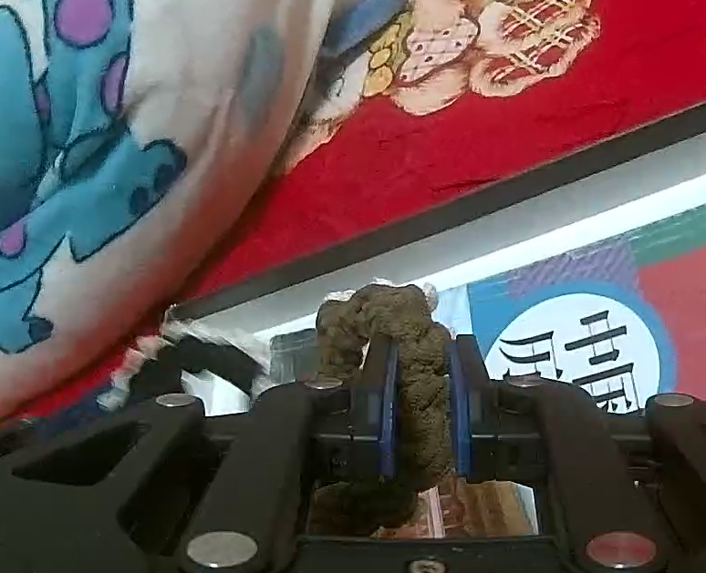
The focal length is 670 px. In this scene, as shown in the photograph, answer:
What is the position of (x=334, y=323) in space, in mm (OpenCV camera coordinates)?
(-4, 9, 155)

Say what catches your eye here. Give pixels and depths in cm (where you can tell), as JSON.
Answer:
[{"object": "brown braided hair tie", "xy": [378, 325]}, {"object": "black tie", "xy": [211, 357]}, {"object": "printed booklet", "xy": [685, 332], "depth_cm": 23.1}]

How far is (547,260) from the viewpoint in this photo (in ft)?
0.916

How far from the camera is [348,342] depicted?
151 millimetres

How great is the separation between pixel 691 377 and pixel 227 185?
0.890 ft

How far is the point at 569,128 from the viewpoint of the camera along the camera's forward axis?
315 mm

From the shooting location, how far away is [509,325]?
0.905 ft

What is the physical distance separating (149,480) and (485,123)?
12.17 inches

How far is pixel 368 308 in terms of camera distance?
0.150 m

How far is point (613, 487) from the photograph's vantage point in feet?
0.223

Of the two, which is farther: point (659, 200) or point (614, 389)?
point (659, 200)

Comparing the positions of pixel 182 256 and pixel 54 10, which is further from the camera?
pixel 182 256

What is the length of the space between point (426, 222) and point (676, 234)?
107mm

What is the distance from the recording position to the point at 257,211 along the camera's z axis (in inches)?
16.70

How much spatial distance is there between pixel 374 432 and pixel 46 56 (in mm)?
309

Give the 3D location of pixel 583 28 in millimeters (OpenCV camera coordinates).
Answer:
(129, -144, 348)

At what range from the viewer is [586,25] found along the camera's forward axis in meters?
0.348

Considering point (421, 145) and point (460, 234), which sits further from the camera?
point (421, 145)
